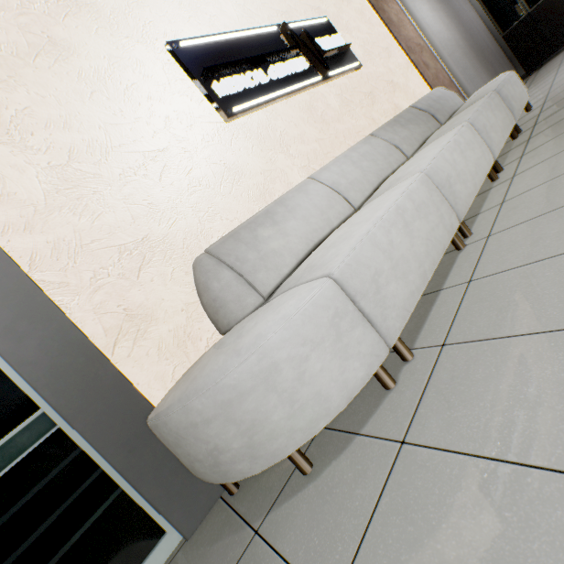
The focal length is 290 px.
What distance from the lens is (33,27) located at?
1.88 m

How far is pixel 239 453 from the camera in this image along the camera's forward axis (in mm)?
1184

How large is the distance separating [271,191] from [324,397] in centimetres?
179

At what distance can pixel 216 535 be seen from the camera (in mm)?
1342

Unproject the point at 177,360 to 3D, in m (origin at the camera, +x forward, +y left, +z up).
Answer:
(1.70, 0.61, -0.46)

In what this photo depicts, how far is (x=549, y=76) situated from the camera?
5.21 metres

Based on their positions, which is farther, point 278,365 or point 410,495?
point 278,365

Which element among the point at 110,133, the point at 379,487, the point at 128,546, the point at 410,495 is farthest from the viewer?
the point at 110,133

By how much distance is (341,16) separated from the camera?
158 inches

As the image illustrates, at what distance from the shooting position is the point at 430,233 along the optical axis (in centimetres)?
172

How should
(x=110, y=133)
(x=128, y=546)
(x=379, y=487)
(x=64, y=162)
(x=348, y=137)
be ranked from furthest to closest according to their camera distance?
(x=348, y=137), (x=110, y=133), (x=64, y=162), (x=128, y=546), (x=379, y=487)

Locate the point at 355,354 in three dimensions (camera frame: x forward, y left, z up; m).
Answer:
(1.21, -0.30, -0.30)

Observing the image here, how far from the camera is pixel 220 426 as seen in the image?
3.81 ft

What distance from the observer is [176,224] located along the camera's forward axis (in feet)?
6.40

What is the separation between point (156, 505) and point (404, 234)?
1866mm

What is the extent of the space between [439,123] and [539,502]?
14.0 ft

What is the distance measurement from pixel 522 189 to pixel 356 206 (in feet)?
3.78

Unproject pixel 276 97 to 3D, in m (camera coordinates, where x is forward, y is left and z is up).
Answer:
(2.76, 0.05, 1.74)

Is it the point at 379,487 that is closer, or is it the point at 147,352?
the point at 379,487

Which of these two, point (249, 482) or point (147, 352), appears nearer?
point (249, 482)

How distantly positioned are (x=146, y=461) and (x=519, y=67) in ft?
36.5

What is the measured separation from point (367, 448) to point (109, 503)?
128cm

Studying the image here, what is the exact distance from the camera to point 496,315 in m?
1.26
